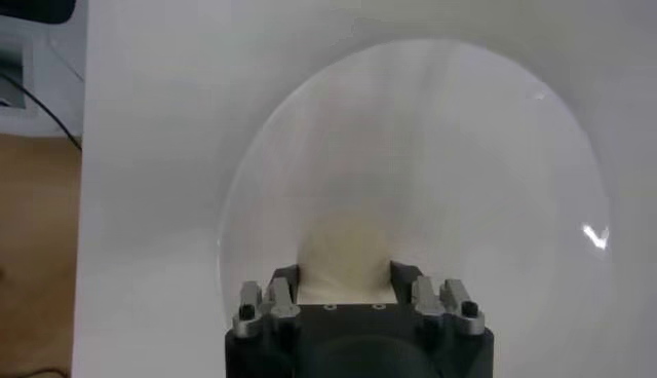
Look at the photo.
Using depth, how far is the point at 469,206 from the point at 20,154?
Answer: About 1047 mm apart.
What's the depth of the point at 39,88 in this frame?
Answer: Roughly 661 mm.
The point at 469,206 or the point at 20,154: which one is nearer the camera?
Answer: The point at 469,206 is in front.
